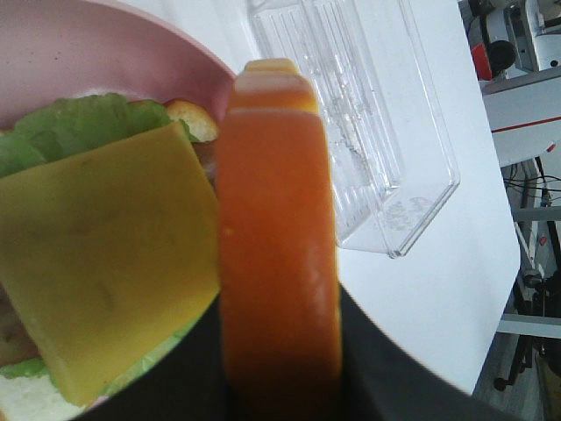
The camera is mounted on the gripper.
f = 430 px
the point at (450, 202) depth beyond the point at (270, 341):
41.5 cm.
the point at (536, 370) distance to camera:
294.4 cm.
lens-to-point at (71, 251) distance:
14.6 cm.
